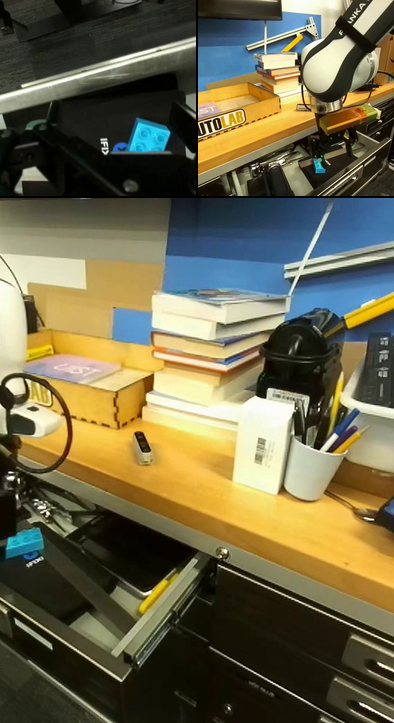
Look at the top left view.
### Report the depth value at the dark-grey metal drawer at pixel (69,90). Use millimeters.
207 millimeters

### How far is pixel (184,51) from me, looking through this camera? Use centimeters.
19.9 centimeters

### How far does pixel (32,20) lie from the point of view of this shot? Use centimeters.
104.9 centimeters

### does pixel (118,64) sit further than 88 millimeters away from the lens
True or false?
True

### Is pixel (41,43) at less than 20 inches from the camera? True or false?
False

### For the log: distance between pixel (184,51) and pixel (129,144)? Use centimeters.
11.7 centimeters

